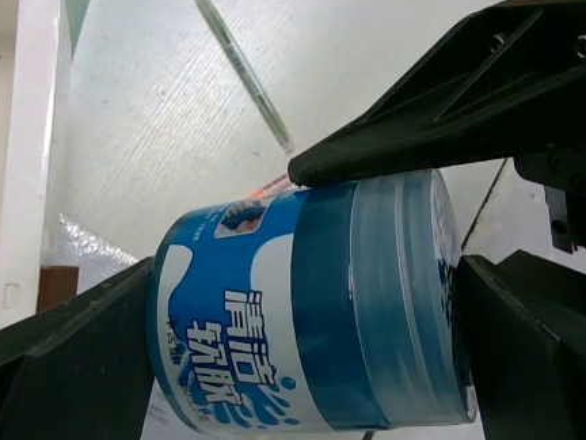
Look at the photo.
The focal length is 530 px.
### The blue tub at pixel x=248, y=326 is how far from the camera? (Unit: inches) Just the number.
4.6

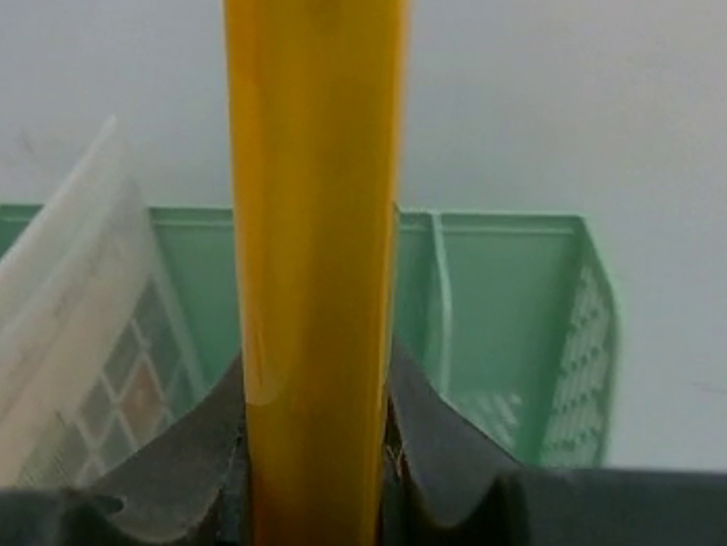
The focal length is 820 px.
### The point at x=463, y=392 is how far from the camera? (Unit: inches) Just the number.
18.4

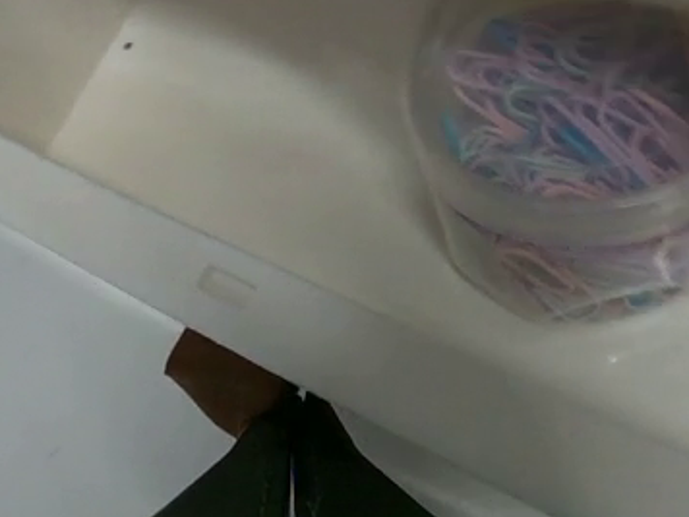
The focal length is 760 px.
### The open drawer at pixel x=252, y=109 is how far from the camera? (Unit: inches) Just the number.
8.2

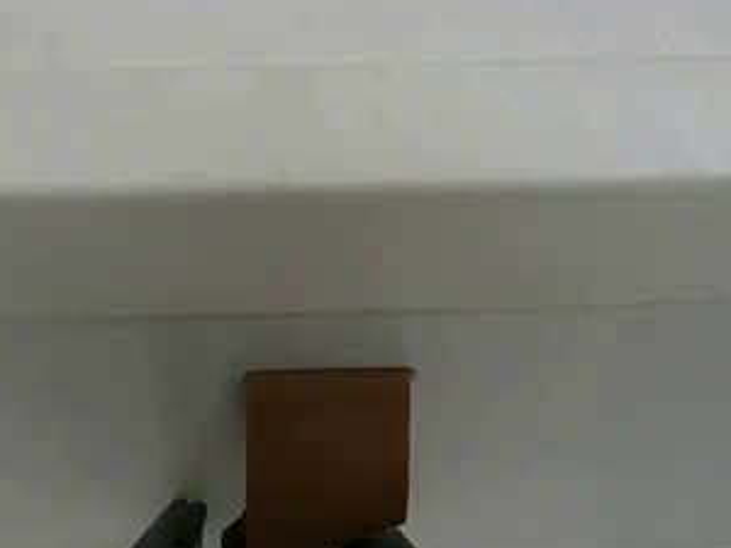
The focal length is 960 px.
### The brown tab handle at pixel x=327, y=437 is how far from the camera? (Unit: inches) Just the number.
4.9

